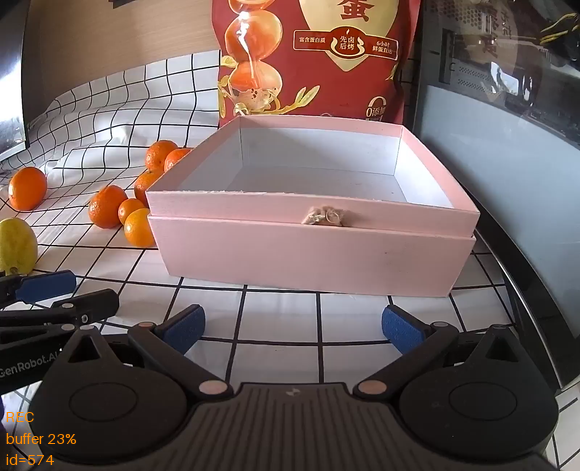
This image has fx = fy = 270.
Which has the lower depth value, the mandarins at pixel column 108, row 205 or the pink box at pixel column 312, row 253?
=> The pink box.
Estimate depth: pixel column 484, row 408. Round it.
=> 4 centimeters.
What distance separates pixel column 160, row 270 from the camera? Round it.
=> 19 centimeters.
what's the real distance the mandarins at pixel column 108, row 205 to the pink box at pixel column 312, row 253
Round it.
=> 20 centimeters.
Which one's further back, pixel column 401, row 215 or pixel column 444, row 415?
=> Pixel column 401, row 215.
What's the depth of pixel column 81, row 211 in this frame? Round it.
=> 26 centimeters.
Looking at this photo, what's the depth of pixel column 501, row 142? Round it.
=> 16 centimeters.
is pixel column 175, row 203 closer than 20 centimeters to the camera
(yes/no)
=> Yes.
